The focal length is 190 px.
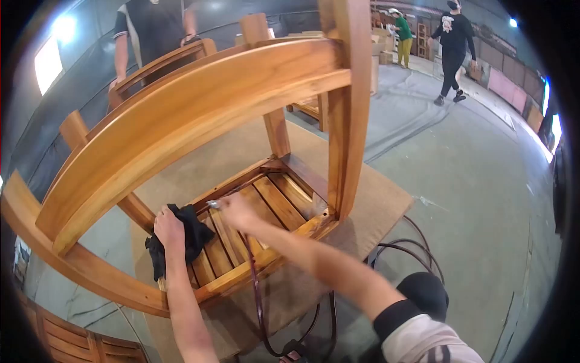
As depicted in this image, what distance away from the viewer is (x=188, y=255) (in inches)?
15.87

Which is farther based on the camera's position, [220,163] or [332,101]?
[220,163]

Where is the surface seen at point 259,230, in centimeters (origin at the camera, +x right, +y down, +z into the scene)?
(-4.6, 7.3, 33.9)

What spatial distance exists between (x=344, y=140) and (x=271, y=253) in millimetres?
259

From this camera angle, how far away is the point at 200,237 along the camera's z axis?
42.0 cm

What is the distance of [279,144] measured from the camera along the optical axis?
1.729ft

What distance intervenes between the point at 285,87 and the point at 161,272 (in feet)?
1.492

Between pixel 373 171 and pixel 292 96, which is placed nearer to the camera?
pixel 292 96

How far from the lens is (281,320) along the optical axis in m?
0.308

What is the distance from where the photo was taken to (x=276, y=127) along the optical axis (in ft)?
1.585

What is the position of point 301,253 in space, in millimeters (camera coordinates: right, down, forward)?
(28, 103, 297)

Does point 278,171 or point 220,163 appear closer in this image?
point 278,171

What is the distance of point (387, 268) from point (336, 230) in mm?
428

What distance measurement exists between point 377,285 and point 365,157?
0.957 metres

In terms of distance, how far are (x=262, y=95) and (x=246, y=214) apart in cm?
26.5

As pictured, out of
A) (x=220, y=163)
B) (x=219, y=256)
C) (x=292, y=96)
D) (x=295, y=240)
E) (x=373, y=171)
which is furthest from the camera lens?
(x=220, y=163)

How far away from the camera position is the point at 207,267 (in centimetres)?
39.6

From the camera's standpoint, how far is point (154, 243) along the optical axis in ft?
1.271

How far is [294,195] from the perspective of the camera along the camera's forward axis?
1.622 ft

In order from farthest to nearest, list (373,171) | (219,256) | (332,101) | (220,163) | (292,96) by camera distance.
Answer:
1. (220,163)
2. (373,171)
3. (219,256)
4. (332,101)
5. (292,96)

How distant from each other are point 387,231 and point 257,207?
34.2 cm

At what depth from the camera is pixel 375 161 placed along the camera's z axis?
104.3 centimetres

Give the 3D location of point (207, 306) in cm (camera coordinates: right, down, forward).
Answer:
(-17.5, 25.9, 33.5)
